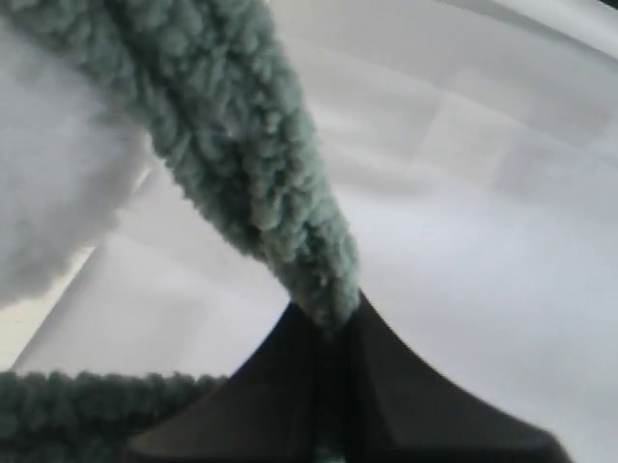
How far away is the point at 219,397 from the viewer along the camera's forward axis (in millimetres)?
69

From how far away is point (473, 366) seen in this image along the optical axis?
40.2 cm

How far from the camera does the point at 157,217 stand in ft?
1.543

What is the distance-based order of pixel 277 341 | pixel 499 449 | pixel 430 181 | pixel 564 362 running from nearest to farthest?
1. pixel 499 449
2. pixel 277 341
3. pixel 564 362
4. pixel 430 181

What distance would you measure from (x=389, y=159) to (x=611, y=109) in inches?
8.57

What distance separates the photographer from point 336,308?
0.324 feet

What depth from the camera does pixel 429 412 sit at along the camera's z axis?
0.206 ft

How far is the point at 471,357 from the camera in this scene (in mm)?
405

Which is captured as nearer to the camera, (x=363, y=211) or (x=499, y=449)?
(x=499, y=449)

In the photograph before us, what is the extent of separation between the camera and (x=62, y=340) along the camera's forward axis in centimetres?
43.4

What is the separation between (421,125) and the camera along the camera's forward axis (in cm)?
47.6

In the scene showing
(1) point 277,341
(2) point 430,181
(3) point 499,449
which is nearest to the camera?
(3) point 499,449

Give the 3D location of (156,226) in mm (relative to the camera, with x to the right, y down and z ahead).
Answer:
(-148, 14, 467)

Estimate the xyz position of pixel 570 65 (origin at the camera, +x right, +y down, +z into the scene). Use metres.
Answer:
(0.261, -0.147, 0.479)

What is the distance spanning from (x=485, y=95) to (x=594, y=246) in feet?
0.574

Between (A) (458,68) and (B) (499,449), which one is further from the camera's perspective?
(A) (458,68)

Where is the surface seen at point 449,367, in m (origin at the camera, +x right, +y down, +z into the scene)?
(0.119, 0.131, 0.404)

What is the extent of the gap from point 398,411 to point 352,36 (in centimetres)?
50.8

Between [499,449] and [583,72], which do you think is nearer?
[499,449]

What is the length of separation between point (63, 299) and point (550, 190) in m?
0.461

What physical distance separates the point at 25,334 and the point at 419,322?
0.338 meters

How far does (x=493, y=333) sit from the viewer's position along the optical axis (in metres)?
0.410

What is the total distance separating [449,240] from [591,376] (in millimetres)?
156
